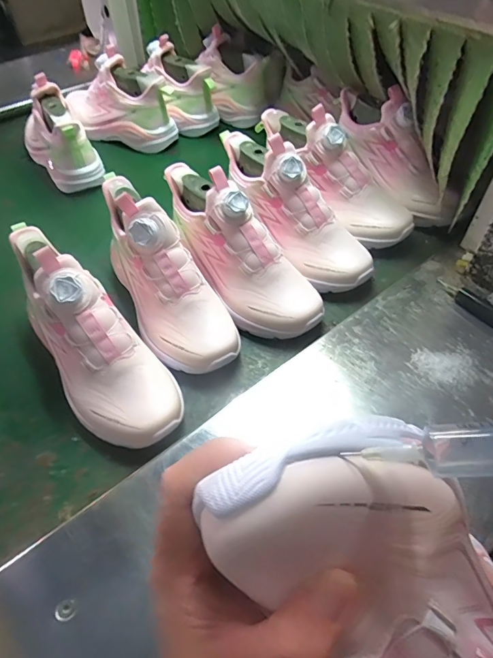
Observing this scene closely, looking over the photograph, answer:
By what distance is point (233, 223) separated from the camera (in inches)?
18.80

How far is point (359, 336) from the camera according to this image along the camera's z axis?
46.7 cm

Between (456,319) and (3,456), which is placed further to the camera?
(456,319)

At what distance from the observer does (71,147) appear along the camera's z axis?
628 millimetres

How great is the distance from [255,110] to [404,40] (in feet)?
1.09

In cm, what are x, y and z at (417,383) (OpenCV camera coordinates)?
(17.3, 5.6, 42.7)

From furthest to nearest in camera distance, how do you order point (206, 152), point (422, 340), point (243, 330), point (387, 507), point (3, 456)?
point (206, 152)
point (243, 330)
point (422, 340)
point (3, 456)
point (387, 507)

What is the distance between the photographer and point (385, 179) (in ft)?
2.04

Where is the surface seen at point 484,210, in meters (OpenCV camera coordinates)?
(0.280, -0.139, 0.494)

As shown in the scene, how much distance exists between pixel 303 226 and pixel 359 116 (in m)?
0.23

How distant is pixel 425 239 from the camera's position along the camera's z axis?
60.2 cm

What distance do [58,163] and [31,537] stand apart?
538 millimetres

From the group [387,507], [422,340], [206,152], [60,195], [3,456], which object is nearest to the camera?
[387,507]

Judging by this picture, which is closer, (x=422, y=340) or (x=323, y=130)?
(x=422, y=340)

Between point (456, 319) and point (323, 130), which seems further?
point (323, 130)

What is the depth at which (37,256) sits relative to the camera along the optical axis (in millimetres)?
383

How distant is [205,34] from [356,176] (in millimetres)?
449

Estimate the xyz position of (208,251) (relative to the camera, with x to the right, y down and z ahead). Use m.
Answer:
(-0.046, -0.096, 0.516)

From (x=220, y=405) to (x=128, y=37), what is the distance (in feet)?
2.67

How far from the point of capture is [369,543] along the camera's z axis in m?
0.15

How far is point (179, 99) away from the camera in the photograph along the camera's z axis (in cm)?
74.5

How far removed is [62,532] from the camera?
340 mm

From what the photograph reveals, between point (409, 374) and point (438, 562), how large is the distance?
0.929ft
